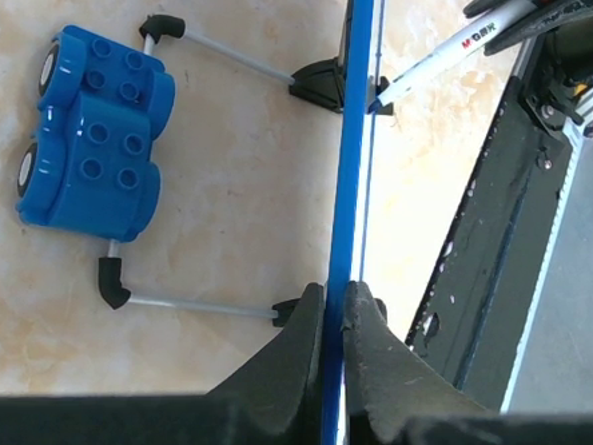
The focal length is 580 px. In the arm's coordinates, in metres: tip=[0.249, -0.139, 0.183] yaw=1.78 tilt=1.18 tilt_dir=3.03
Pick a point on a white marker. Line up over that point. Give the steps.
White marker: at (494, 22)
Spot straight below the gripper: (117, 316)
Offset right in the picture ≈ 0.083 m
Offset up in the picture ≈ 0.112 m
Picture right, in the arm's axes = (cos(yaw), sin(yaw)) = (cos(1.78), sin(1.78)) = (-0.208, 0.978)
Picture up, in the arm's axes = (-sin(yaw), cos(yaw)) = (-0.978, -0.208)
Move = offset right × picture right + offset up × picture up = 0.083 × (-0.208, 0.978) + 0.112 × (-0.978, -0.208) = (-0.127, 0.058) m
New position = tip + move = (0.249, -0.139) + (-0.127, 0.058) = (0.122, -0.081) m
Distance to move = √((-0.127)² + 0.058²) = 0.140 m
Lined up already (within 0.02 m)? 0.140 ≥ 0.02, so no
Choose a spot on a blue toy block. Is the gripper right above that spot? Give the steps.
Blue toy block: at (88, 181)
Spot straight below the gripper: (117, 316)
Offset right in the picture ≈ -0.031 m
Offset up in the picture ≈ 0.054 m
Picture right, in the arm's axes = (cos(yaw), sin(yaw)) = (cos(1.78), sin(1.78)) = (-0.208, 0.978)
Picture up, in the arm's axes = (-sin(yaw), cos(yaw)) = (-0.978, -0.208)
Move = offset right × picture right + offset up × picture up = -0.031 × (-0.208, 0.978) + 0.054 × (-0.978, -0.208) = (-0.046, -0.042) m
New position = tip + move = (0.249, -0.139) + (-0.046, -0.042) = (0.203, -0.181) m
Distance to move = √((-0.046)² + (-0.042)²) = 0.062 m
Lined up (within 0.02 m)? 0.062 ≥ 0.02, so no
